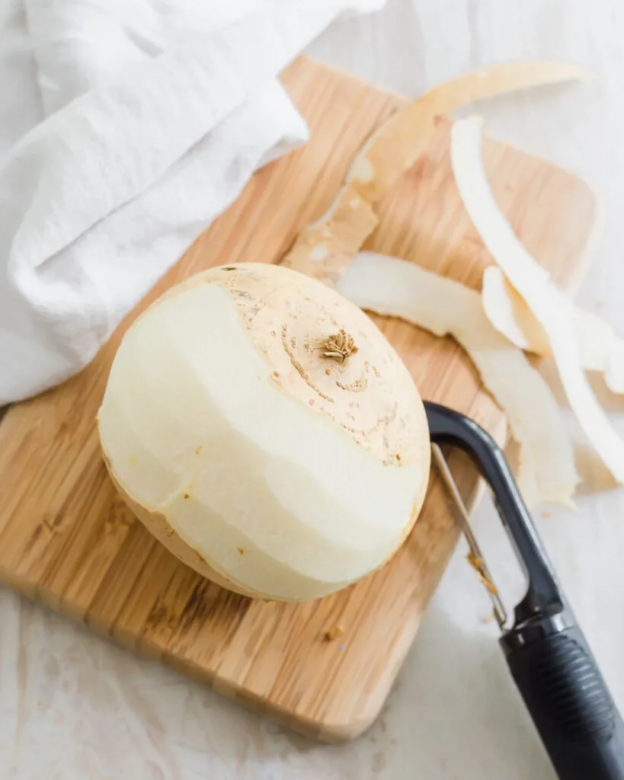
depth of the peel shaving at [398, 158]
In centimetres, please.
Answer:
approximately 39.4 centimeters
Which object lies further away from the lens, the spot at pixel [427, 324] or the spot at pixel [244, 318]?
Answer:
the spot at pixel [427, 324]
The spot at pixel [155, 385] vs the spot at pixel [595, 286]: is the first one farther from the camera? (Y/N)
Answer:
N
